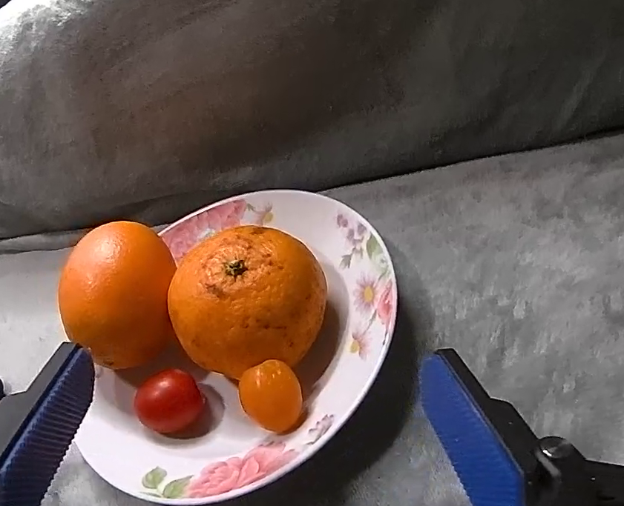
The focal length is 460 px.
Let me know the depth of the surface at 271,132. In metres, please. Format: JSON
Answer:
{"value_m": 0.277}
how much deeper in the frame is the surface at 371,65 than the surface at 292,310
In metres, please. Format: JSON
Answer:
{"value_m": 0.054}
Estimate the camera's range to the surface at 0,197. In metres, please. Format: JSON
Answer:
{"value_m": 0.341}
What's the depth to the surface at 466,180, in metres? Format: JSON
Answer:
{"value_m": 0.263}
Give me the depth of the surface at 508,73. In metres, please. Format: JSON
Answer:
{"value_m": 0.230}
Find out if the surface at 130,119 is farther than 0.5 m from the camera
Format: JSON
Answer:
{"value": false}
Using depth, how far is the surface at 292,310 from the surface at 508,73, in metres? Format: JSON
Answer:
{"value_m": 0.179}
